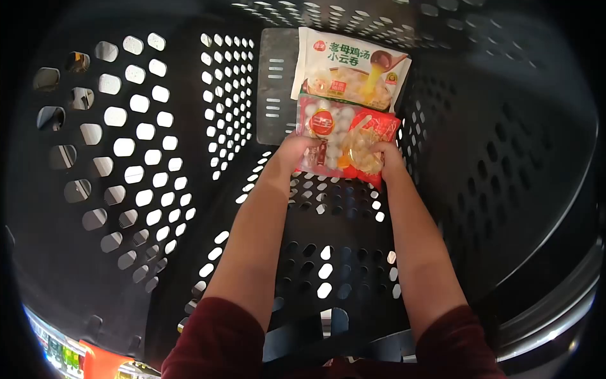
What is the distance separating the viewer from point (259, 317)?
0.164 m

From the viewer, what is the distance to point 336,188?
0.416 meters

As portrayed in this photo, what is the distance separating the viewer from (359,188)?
0.424 metres

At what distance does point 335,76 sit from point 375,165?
0.201 m

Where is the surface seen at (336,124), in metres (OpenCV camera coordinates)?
(0.070, -0.138, 0.396)

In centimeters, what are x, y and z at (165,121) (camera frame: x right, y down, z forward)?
(-15.2, -7.8, 17.0)

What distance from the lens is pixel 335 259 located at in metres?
0.292

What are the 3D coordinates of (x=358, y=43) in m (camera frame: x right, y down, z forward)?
(0.103, -0.280, 0.290)

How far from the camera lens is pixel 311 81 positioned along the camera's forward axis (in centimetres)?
34.8

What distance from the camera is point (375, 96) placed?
1.155 feet

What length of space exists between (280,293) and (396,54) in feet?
1.541

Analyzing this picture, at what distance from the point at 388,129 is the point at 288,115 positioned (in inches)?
9.35

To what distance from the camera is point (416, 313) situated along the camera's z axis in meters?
0.176

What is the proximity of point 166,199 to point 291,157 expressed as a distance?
210mm

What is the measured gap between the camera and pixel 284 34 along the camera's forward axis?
326 mm

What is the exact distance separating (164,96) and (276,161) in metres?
0.200

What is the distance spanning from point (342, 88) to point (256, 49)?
203 mm

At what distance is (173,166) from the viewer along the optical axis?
205 millimetres
